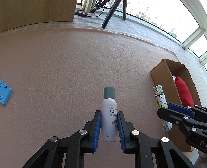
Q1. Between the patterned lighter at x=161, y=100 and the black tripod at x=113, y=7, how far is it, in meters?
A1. about 0.332 meters

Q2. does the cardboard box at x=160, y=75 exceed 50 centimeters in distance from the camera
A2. no

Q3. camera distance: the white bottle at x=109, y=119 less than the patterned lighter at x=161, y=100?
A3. yes

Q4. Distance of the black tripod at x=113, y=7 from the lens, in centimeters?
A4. about 26.5 centimeters

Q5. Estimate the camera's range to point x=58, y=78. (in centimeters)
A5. about 17.6 centimeters

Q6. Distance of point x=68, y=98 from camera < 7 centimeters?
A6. no

